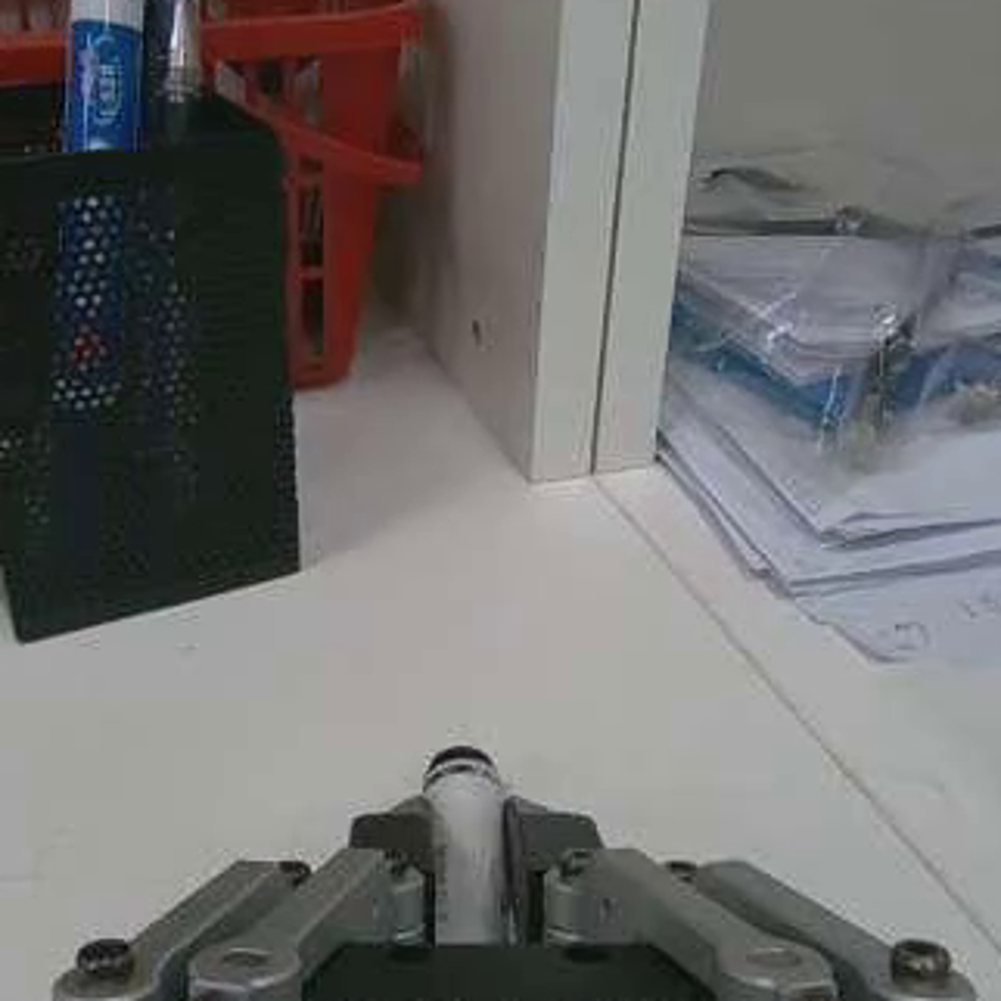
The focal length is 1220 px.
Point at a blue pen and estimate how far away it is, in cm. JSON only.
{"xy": [107, 54], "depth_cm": 27.3}
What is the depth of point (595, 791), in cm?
24.3
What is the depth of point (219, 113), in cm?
27.8
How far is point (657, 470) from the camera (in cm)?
35.2
